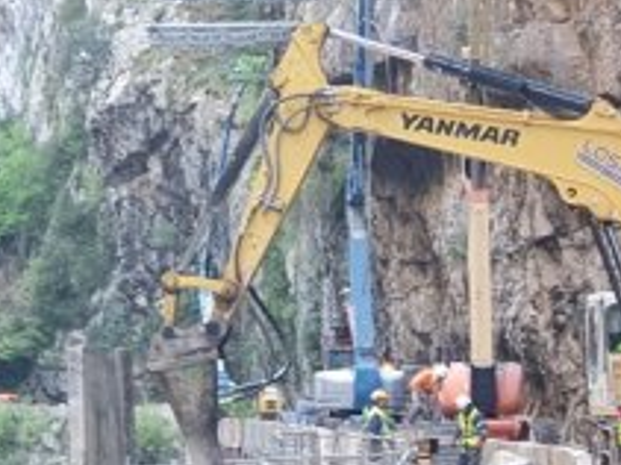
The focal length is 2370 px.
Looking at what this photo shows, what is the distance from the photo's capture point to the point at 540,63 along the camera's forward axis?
49.0 meters

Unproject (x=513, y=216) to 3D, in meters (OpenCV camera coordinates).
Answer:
(4.67, -0.37, 54.44)

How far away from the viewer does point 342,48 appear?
65213mm

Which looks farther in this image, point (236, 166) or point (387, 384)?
point (387, 384)

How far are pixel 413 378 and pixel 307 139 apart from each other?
2250cm

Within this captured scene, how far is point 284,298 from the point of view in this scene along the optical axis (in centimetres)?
7886

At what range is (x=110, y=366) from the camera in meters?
24.8

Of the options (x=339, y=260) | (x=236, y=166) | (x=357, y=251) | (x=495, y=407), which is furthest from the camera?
(x=339, y=260)

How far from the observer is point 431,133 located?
916 inches

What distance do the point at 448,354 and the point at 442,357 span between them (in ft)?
1.24

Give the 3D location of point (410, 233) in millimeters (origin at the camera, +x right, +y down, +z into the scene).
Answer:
(2667, 40, 63110)

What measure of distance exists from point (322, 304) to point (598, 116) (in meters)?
49.7

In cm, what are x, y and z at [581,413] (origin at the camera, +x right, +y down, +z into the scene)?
(553, 370, 4839)

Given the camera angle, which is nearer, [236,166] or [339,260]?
[236,166]

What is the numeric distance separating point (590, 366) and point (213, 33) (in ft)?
92.8

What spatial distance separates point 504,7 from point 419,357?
46.5ft

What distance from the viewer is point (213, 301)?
89.1 feet

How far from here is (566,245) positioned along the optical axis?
5100cm

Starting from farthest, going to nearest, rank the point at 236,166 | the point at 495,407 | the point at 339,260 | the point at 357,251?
the point at 339,260 > the point at 357,251 > the point at 495,407 > the point at 236,166

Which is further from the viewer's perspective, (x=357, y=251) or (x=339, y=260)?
(x=339, y=260)

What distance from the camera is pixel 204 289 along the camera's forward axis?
27.1m

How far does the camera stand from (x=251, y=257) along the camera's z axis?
27.0 m

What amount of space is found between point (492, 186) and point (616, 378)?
19980 mm
